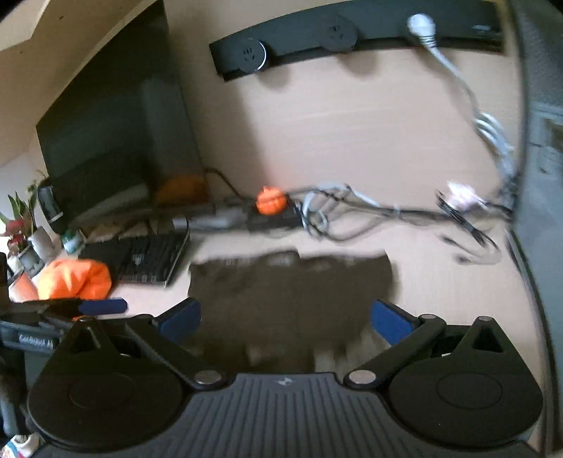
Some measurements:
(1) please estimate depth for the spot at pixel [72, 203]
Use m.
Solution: 0.611 m
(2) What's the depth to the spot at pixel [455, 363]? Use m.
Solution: 0.054 m
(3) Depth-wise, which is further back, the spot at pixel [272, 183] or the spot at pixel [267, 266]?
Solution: the spot at pixel [272, 183]
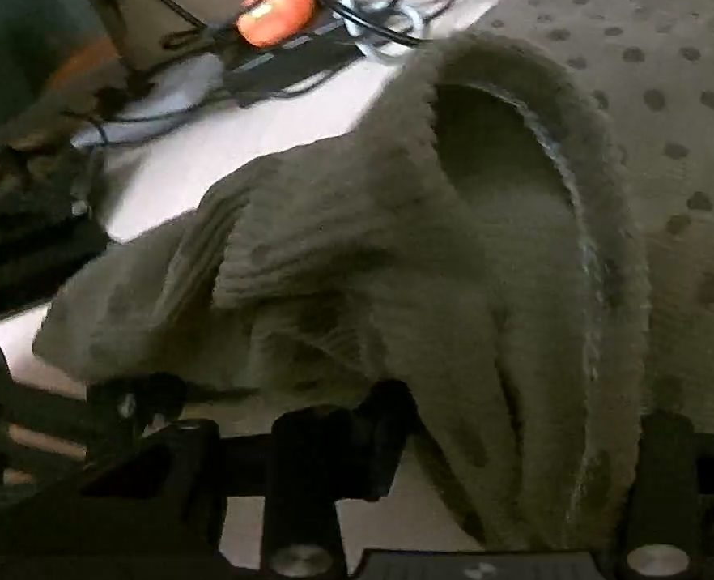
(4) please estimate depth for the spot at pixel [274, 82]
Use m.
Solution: 0.431 m
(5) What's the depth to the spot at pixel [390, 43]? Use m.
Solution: 0.401 m
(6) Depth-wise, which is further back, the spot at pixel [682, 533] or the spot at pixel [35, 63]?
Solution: the spot at pixel [35, 63]
